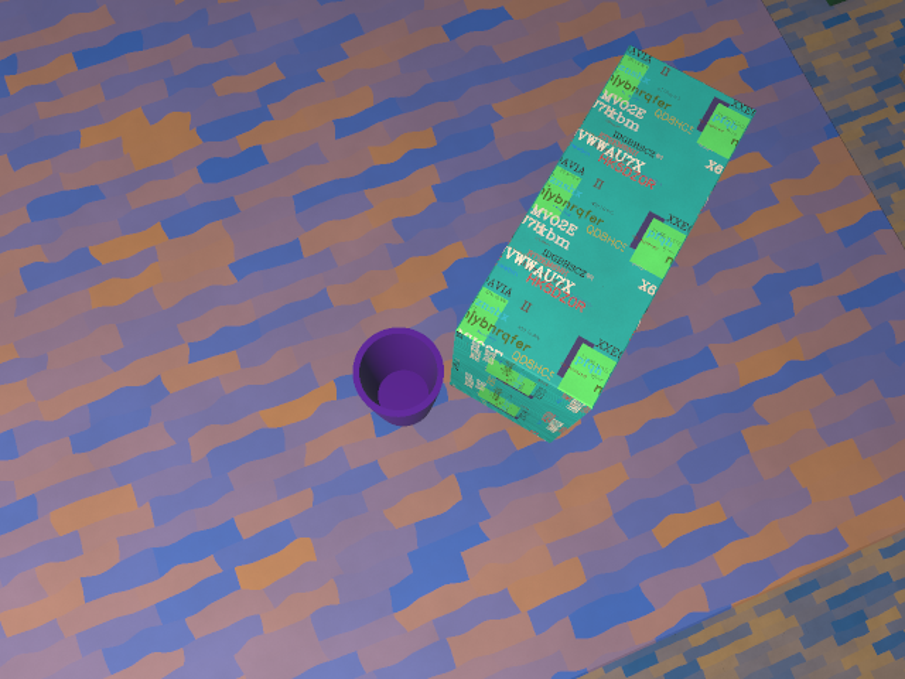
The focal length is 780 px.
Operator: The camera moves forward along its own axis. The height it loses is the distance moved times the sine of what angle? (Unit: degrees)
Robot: Around 76 deg
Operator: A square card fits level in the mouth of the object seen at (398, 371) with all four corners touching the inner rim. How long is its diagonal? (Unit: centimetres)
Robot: Around 5.0 cm
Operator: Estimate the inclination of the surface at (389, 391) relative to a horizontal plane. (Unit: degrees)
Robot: Around 0 deg
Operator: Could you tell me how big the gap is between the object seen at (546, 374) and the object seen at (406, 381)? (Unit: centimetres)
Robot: Around 0.7 cm
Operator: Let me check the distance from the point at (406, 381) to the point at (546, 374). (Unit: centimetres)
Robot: Around 18.0 cm
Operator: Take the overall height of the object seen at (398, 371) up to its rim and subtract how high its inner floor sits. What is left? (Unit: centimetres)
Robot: Around 8.6 cm
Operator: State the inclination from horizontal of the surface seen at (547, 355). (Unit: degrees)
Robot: Around 0 deg
